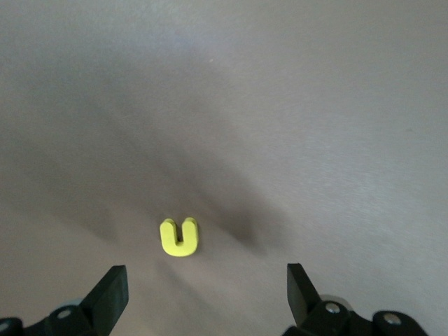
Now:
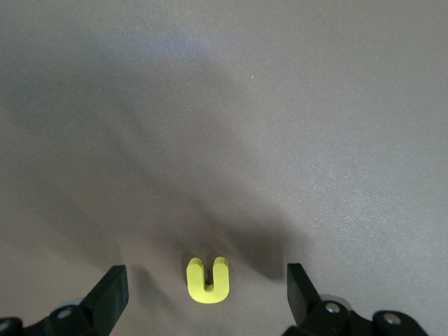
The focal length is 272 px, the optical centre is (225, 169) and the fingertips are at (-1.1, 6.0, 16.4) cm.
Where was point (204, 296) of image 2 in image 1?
[175, 250]
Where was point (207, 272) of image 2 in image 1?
[178, 229]
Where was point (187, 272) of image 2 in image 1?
[161, 229]
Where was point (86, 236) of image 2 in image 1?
[77, 202]
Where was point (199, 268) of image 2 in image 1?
[171, 226]
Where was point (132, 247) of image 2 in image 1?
[118, 210]
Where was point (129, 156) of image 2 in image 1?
[122, 134]
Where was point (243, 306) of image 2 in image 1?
[210, 259]
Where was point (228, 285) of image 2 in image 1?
[196, 240]
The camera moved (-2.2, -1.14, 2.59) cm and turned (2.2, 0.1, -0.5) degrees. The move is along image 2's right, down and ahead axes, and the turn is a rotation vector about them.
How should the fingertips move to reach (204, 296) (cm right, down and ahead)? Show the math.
Same point in image 1: (175, 250)
Lens distortion: small
Without the rotation = (175, 250) rotated by (-2.2, -0.1, 0.5) degrees = (173, 261)
Disparity in y = 261 - 296 = -35 px
Pixels from centre = 261 - 169 = 92 px
Depth = (focal length * move down - pixels from centre * move ahead) / disparity = (272 * (-1.14) - 92 * 2.59) / (-35) = (-310.08 - 238.28) / (-35) = -548.36 / (-35) = 15.7 cm
Right of the camera = (x - centre x) * depth / focal length = (204 - 225) * 15.7 / 272 = -1.2 cm
Down from the camera = (y - centre y) * depth / focal length = (296 - 169) * 15.7 / 272 = 7.3 cm
From the fingertips = (right, down, depth) - fingertips = (-1.2, 7.3, 15.7) - (-1.1, 6.0, 16.4) = (-0.1, 1.3, -0.7) cm
Between the fingers? maybe
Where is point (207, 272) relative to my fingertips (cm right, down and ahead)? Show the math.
Same point in image 1: (178, 229)
Lens distortion: small
Without the rotation = (178, 229) rotated by (-2.2, -0.1, 0.5) degrees = (177, 240)
Disparity in y = 240 - 272 = -32 px
Pixels from centre = 240 - 169 = 71 px
Depth = (focal length * move down - pixels from centre * move ahead) / disparity = (272 * (-1.14) - 71 * 2.59) / (-32) = (-310.08 - 183.89) / (-32) = -493.97 / (-32) = 15.4 cm
Right of the camera = (x - centre x) * depth / focal length = (207 - 225) * 15.4 / 272 = -1.0 cm
Down from the camera = (y - centre y) * depth / focal length = (272 - 169) * 15.4 / 272 = 5.8 cm
From the fingertips = (right, down, depth) - fingertips = (-1.0, 5.8, 15.4) - (-1.1, 6.0, 16.4) = (0.1, -0.2, -1.0) cm
Between the fingers? yes
